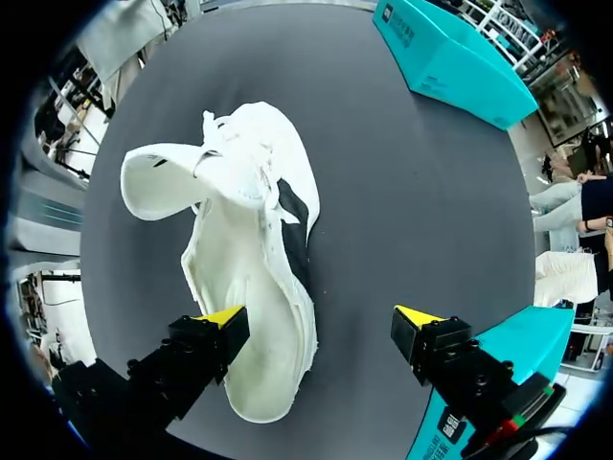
Operator: how far between the surface at <435, 209> and the surface at <381, 283>
Use inches. A rough figure will do. Leave out the unit.
Robot: 5
Operator: how far between the surface at <357, 135> and the surface at <327, 170>
Use inches. A rough figure will do. Leave out the unit.
Robot: 3
Operator: how far between the surface at <331, 241> and the surface at <364, 190>
Use inches. A rough figure will do. Leave out the unit.
Robot: 3
Operator: Can you tell how far the surface at <331, 241> is from the camera? Use inches. A rough figure will do. Leave out the unit.
Robot: 9
Operator: How far does the camera sit from the surface at <327, 170>? Use inches. A rough figure will do. Leave out the unit.
Robot: 9
Operator: Guess how far the surface at <435, 209> is from the lens. Use inches. A rough figure will do. Leave out the unit.
Robot: 9
Operator: Could you estimate how far the surface at <381, 283> is from the camera? Use inches. A rough figure will do. Leave out the unit.
Robot: 9
Operator: distance from camera to the surface at <439, 306>? Use inches. A rough figure will do. Leave out the unit.
Robot: 9
